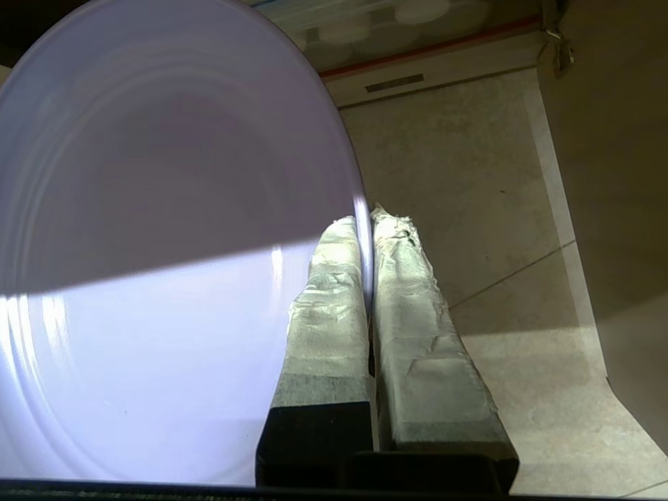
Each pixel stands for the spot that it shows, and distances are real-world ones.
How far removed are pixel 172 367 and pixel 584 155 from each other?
0.428 meters

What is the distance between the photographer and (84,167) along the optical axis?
203 millimetres

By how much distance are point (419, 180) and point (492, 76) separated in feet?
0.558

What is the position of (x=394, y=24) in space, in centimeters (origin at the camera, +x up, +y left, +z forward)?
(24.1, -6.4, 47.9)

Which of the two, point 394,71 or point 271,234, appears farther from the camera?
point 394,71

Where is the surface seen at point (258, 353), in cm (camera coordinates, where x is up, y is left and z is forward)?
(-3.9, 2.9, 17.1)

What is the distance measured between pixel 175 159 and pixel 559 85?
0.436m

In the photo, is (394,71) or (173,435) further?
(394,71)

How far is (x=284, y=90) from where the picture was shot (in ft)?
0.513

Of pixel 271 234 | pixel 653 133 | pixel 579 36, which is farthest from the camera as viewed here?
pixel 579 36

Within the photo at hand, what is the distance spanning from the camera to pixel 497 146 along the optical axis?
621 millimetres

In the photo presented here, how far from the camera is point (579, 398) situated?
0.619 meters

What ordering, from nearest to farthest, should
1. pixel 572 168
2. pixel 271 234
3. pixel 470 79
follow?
pixel 271 234, pixel 572 168, pixel 470 79

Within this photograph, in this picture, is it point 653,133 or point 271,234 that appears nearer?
point 271,234

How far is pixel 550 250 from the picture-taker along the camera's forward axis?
2.010ft

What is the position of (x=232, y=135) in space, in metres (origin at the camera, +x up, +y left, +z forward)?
(0.045, 0.040, 0.175)

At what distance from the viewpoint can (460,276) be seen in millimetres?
648

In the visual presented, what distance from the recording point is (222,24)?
164mm

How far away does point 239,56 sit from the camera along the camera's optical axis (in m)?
0.164

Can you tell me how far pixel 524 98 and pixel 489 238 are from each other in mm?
194

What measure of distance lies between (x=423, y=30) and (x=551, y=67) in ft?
0.473

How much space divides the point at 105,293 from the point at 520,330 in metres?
0.572

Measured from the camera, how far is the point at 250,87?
0.165 m
